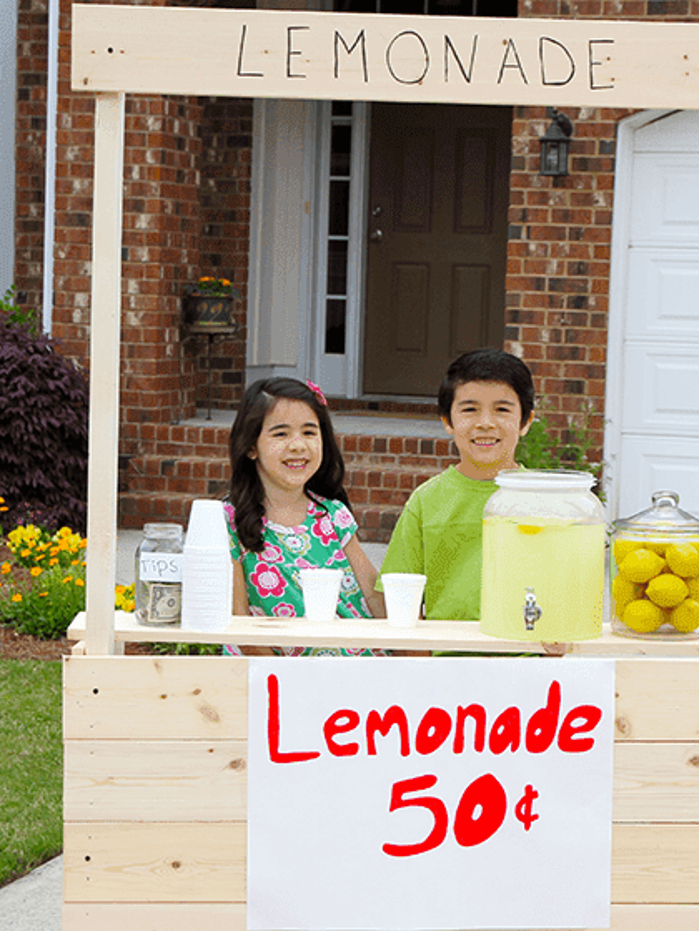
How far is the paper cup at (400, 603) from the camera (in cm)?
278.1
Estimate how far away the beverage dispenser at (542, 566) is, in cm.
264.6
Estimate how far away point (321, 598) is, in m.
2.811
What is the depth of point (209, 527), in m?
2.680
